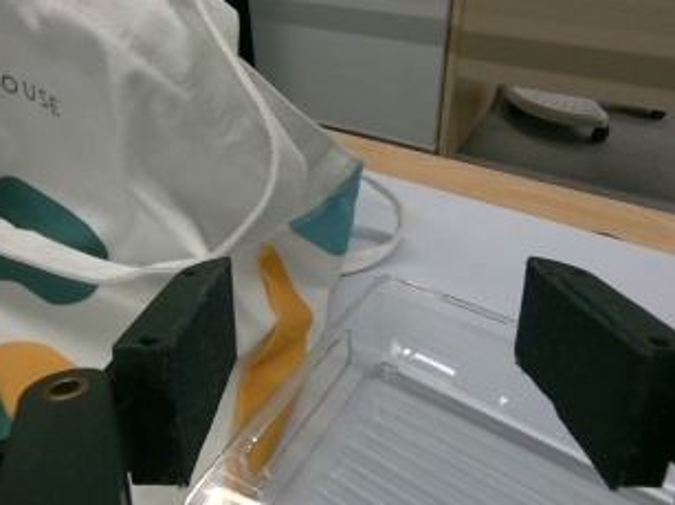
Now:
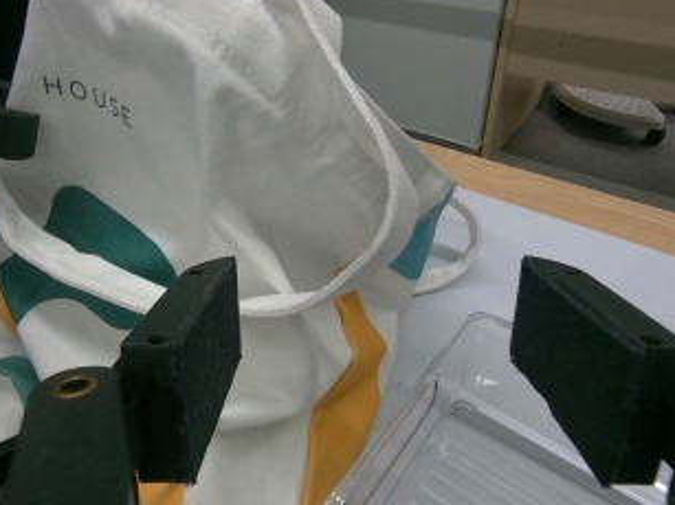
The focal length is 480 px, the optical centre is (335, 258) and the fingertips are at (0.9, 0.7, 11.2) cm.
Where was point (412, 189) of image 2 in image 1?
[299, 155]
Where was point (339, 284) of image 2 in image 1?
[234, 241]
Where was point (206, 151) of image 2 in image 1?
[121, 129]
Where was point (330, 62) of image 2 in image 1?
[221, 47]
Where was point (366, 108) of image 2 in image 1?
[250, 85]
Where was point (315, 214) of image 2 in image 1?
[228, 187]
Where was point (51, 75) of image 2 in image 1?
out of view
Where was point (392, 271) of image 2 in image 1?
[316, 247]
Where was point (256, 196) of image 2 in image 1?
[173, 172]
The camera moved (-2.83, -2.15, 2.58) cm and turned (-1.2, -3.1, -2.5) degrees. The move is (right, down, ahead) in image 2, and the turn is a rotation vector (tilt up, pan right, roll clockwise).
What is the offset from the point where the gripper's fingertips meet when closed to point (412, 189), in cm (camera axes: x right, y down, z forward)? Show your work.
Same point in image 1: (299, 155)
Lens distortion: small
With the camera's turn undone = (299, 155) rotated by (1.2, 3.1, 2.5) degrees = (330, 144)
Disparity in x = 330 − 412 = -82 px
Pixels from centre = 330 − 335 = -5 px
Depth = (focal length × move right − pixels from centre × move ahead) / disparity = (480 × (-2.83) − (-5) × 2.58) / (-82) = (-1358.4 − (-12.9)) / (-82) = -1345.5 / (-82) = 16.4 cm
Right of the camera = (x − centre x) × depth / focal length = (412 − 335) × 16.4 / 480 = 2.6 cm
Down from the camera = (y − centre y) × depth / focal length = (189 − 258) × 16.4 / 480 = -2.4 cm
Offset = (right, down, depth) − fingertips = (2.6, -2.4, 16.4) − (0.9, 0.7, 11.2) = (1.7, -3.1, 5.2) cm
Between the fingers? no
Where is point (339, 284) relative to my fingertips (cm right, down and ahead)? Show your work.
Same point in image 1: (234, 241)
Lens distortion: small
With the camera's turn undone = (234, 241) rotated by (1.2, 3.1, 2.5) degrees = (262, 227)
Disparity in x = 262 − 339 = -77 px
Pixels from centre = 262 − 335 = -73 px
Depth = (focal length × move right − pixels from centre × move ahead) / disparity = (480 × (-2.83) − (-73) × 2.58) / (-77) = (-1358.4 − (-188.34)) / (-77) = -1170.06 / (-77) = 15.2 cm
Right of the camera = (x − centre x) × depth / focal length = (339 − 335) × 15.2 / 480 = 0.1 cm
Down from the camera = (y − centre y) × depth / focal length = (284 − 258) × 15.2 / 480 = 0.8 cm
Offset = (right, down, depth) − fingertips = (0.1, 0.8, 15.2) − (0.9, 0.7, 11.2) = (-0.8, 0.1, 4.0) cm
Between the fingers? no
